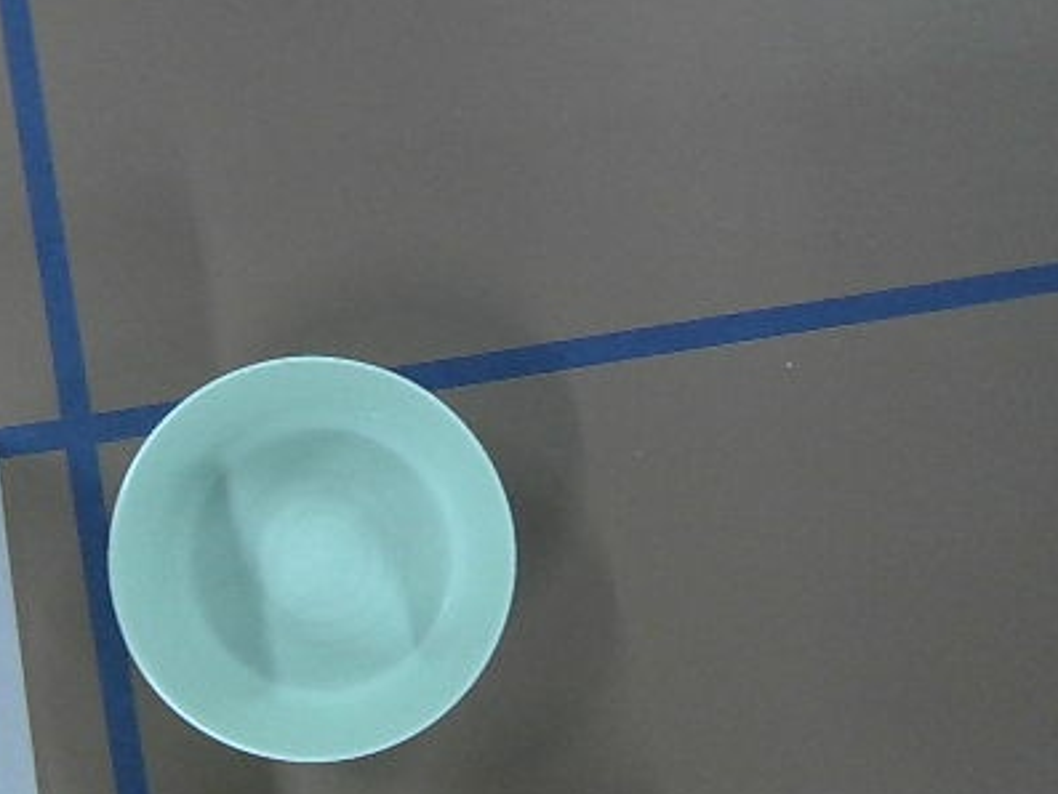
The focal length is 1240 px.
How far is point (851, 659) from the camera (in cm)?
40.5
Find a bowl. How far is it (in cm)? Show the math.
Pixel: (310, 560)
Edges: (110, 560), (515, 560)
Size in the image = 515 - 110 = 405 px
Actual size ≈ 12.4 cm
Distance = focal length × actual size / size in the image = 1240 × 12.4 / 405 = 38.0 cm
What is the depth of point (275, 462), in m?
0.402
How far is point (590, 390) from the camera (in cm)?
41.7
